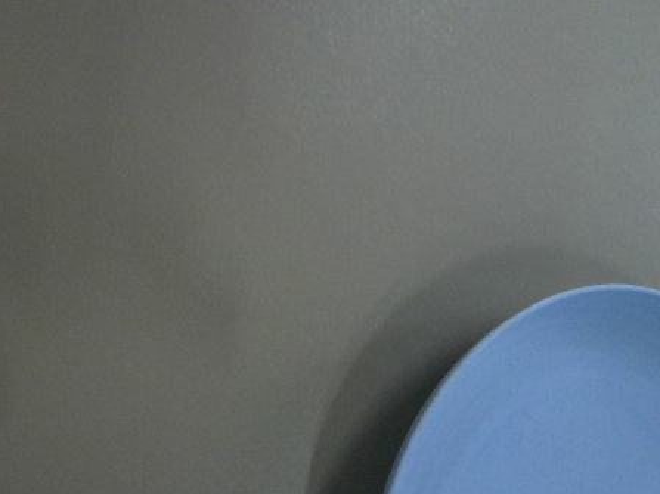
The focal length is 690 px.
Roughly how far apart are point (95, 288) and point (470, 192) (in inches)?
5.90

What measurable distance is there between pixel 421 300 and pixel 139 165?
0.382ft

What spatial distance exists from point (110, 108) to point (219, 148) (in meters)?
0.038

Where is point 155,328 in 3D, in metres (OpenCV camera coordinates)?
(-0.057, 0.027, 0.229)

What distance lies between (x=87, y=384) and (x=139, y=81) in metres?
0.101

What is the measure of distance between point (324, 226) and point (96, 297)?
0.083 meters

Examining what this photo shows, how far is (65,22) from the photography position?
226mm

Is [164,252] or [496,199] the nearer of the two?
[164,252]

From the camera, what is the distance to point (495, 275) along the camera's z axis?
11.15 inches

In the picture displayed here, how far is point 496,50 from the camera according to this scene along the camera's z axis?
0.961 feet

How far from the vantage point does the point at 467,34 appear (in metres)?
0.288

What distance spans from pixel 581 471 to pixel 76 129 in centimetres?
24.0

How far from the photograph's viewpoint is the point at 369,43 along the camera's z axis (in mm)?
269

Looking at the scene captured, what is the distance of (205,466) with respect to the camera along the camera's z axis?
0.231 meters

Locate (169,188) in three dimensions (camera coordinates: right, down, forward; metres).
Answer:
(-0.054, -0.020, 0.234)

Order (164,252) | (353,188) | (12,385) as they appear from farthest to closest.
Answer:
(353,188)
(164,252)
(12,385)

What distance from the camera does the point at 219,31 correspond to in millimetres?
246

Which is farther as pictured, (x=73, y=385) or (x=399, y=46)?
(x=399, y=46)

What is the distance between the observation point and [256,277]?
24.3 centimetres

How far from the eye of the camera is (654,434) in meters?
0.306

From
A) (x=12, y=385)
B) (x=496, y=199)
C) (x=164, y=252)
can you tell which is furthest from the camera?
(x=496, y=199)

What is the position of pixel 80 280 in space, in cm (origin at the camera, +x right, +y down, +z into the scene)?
(-7.9, 1.1, 22.1)

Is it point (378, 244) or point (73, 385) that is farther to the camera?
point (378, 244)
